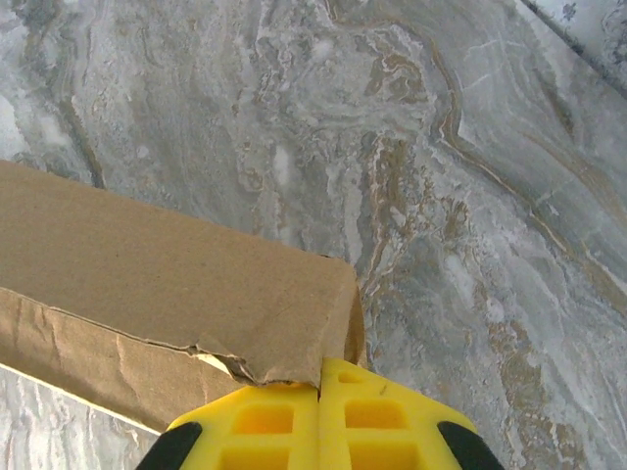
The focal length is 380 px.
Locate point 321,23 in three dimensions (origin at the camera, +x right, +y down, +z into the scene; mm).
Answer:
(6, -183, 329)

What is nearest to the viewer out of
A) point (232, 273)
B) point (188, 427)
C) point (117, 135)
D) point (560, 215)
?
point (188, 427)

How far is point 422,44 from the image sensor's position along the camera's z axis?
32.0cm

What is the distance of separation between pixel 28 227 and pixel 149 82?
9.91 inches

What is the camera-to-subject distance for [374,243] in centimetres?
28.1

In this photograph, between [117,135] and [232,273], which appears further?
[117,135]

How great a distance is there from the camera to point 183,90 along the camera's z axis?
320 millimetres

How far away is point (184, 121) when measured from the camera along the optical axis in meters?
0.312

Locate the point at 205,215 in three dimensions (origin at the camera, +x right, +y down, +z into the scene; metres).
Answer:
(-0.084, -0.015, 0.292)

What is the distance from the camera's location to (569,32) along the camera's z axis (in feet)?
1.031

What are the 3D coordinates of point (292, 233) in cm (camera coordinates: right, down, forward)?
(-1.7, -0.1, 28.5)

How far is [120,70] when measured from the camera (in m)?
0.328

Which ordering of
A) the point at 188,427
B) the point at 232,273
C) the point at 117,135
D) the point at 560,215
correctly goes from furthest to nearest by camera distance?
the point at 117,135 → the point at 560,215 → the point at 232,273 → the point at 188,427

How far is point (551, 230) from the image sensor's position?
0.908 ft

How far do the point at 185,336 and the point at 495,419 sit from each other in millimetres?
239

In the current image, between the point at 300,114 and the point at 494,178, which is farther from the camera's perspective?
the point at 300,114

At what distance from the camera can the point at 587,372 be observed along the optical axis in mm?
252

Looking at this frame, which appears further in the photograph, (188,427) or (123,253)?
(123,253)

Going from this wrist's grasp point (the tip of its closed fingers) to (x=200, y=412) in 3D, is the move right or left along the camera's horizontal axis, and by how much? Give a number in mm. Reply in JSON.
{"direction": "left", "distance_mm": 21}

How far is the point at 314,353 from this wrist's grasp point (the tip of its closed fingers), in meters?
0.012

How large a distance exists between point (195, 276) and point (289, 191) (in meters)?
0.197

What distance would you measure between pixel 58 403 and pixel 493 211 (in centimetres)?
33.9

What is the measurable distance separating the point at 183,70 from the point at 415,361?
298 mm

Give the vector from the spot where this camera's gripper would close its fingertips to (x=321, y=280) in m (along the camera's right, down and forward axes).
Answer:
(0.001, -0.023, 0.011)

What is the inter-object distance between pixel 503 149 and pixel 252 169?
0.195 metres

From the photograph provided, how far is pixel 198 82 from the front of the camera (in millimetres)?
321

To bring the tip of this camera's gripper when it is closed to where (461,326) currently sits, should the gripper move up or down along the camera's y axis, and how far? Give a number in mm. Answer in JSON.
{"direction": "down", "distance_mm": 28}
